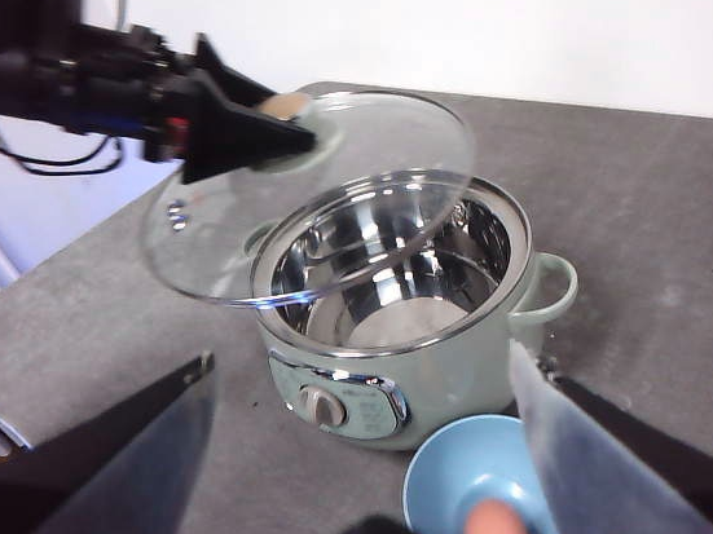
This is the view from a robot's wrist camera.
Tell me the distance from the camera to the point located at (457, 358). Use meters. Number only.
Answer: 0.404
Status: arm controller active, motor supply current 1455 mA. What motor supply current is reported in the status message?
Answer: 1455 mA.
If I'm looking through this camera, how far away is the point located at (444, 497), in meters? Number only.
Answer: 0.429
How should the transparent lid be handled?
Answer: Gently, by its knob.
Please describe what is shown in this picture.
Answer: A black robotic gripper holds a transparent lid above a pale electric pot with a shiny metal interior, with a blue bowl nearby on a grey surface.
